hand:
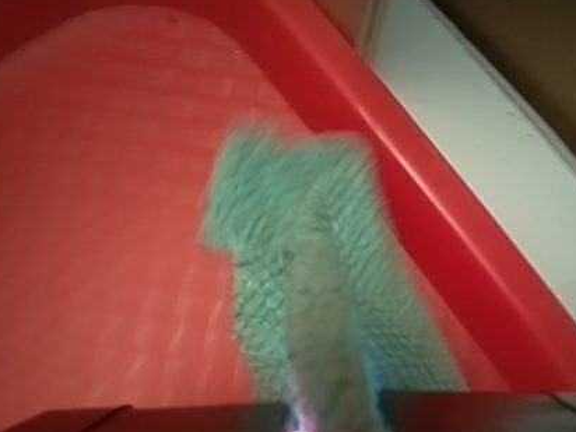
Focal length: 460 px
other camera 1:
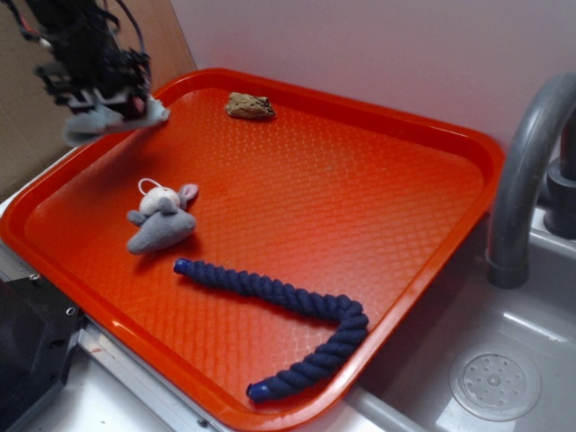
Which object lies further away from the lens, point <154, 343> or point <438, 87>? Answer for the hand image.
Point <438, 87>
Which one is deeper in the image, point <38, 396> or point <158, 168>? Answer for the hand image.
Point <158, 168>
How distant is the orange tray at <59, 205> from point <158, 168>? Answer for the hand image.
3 centimeters
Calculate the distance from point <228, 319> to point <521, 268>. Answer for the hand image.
7 centimeters
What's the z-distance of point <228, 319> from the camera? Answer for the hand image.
11 centimeters
